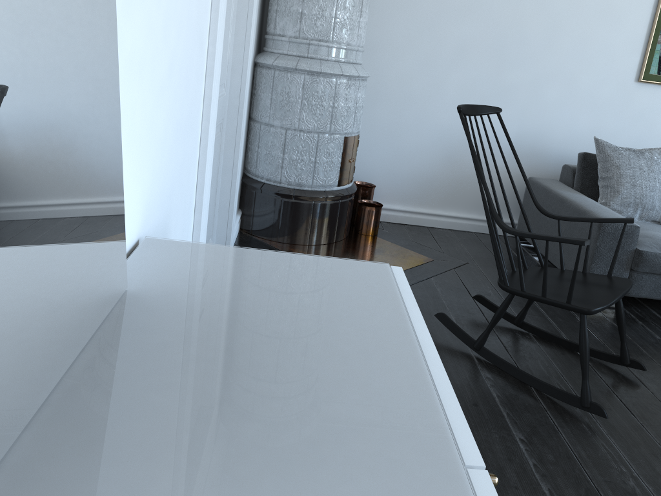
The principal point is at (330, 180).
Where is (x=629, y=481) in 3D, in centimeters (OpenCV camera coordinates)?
(92, 93, 175)

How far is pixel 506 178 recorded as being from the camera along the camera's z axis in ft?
13.4

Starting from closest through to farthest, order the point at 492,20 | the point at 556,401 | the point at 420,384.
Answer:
the point at 556,401
the point at 492,20
the point at 420,384

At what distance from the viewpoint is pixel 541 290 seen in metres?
2.24

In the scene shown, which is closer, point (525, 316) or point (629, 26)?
point (525, 316)

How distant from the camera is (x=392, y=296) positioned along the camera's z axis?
970 centimetres

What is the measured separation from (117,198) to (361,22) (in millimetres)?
2662

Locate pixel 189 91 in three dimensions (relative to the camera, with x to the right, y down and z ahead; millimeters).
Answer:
(-382, -240, 1538)

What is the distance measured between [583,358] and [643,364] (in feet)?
1.74

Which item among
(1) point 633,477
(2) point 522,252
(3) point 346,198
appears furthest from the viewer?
(3) point 346,198

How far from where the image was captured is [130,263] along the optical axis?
9741mm

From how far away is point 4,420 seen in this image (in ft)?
1.84

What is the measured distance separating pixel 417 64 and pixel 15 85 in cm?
350

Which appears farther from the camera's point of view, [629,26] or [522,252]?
[629,26]

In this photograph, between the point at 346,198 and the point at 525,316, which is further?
the point at 346,198

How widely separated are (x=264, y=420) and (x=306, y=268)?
8.36 feet

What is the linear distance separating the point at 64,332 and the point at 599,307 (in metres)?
1.88

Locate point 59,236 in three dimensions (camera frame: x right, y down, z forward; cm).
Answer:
(-32, 7, 67)

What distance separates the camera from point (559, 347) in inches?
100

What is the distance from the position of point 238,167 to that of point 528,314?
165 cm

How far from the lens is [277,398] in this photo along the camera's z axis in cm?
920

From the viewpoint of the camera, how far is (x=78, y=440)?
27.6ft

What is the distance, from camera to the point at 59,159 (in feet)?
2.18
